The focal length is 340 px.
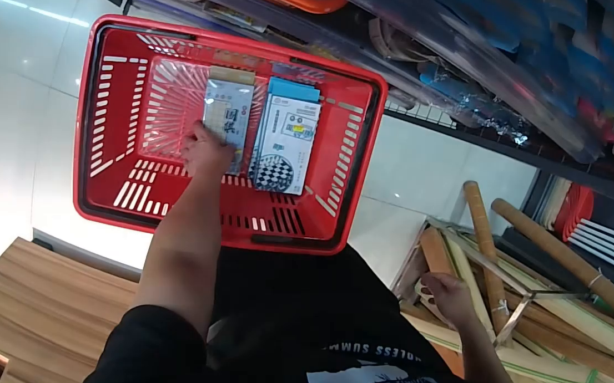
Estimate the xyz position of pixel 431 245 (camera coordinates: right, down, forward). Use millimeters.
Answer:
(550, 254, 1447)

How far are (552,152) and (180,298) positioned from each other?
0.590 meters

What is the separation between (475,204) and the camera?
144.5 cm

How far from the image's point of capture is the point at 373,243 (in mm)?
1547

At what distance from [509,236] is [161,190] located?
1744mm

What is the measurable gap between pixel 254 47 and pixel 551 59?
399 mm

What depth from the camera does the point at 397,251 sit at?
62.44 inches

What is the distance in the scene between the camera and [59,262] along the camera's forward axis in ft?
3.049

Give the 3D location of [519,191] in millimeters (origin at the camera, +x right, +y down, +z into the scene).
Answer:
(1223, 35, 1703)

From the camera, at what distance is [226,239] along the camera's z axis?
55.6cm

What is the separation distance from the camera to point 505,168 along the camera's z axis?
1.824m

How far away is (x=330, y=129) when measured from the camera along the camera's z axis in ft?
2.258

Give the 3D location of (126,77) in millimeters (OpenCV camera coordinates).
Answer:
(-328, -193, 525)

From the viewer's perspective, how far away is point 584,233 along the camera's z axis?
1.387m

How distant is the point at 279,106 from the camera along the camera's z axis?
0.663 metres

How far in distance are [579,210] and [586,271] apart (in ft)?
1.680

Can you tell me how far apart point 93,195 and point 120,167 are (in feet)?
0.388
